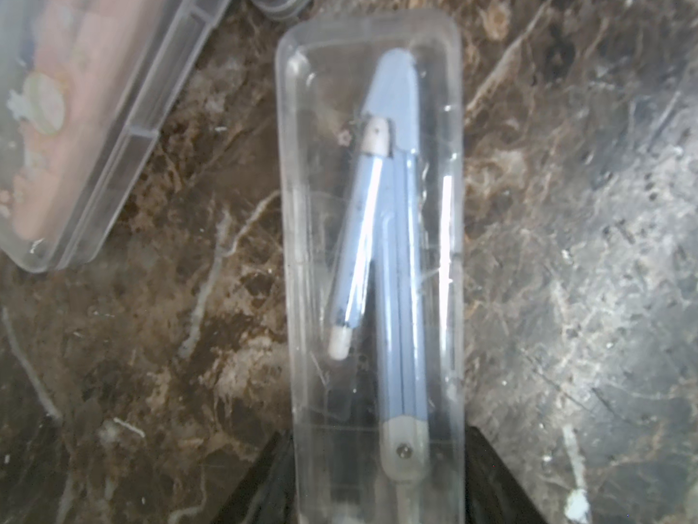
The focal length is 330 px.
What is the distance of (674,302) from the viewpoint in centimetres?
8.0

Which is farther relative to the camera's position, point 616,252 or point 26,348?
point 26,348

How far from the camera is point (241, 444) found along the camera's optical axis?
0.361 ft

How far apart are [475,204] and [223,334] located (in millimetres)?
86

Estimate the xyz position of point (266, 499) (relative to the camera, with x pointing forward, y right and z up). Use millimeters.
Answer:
(71, -17, -47)

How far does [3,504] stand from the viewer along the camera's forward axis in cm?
13.3

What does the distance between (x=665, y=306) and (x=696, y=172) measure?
34mm

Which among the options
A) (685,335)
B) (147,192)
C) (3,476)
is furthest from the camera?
(3,476)

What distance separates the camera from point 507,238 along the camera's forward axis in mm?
88

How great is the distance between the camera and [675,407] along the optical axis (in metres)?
0.082

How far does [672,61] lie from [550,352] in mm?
77

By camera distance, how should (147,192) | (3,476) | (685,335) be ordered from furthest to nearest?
(3,476)
(147,192)
(685,335)

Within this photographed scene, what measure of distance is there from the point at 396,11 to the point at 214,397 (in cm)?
12.2

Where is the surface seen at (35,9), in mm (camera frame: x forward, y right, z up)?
(85, -75, 57)

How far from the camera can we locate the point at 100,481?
12.3cm

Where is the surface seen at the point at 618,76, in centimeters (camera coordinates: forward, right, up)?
(7.9, 7.0, 4.5)

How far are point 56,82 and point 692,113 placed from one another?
6.24 inches

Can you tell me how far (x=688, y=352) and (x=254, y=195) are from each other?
0.129m

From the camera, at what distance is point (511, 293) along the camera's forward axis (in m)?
0.089

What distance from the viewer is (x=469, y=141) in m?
0.087

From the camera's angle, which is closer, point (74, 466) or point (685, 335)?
point (685, 335)

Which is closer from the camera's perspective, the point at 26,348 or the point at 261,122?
the point at 261,122

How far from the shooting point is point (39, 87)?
0.087 m
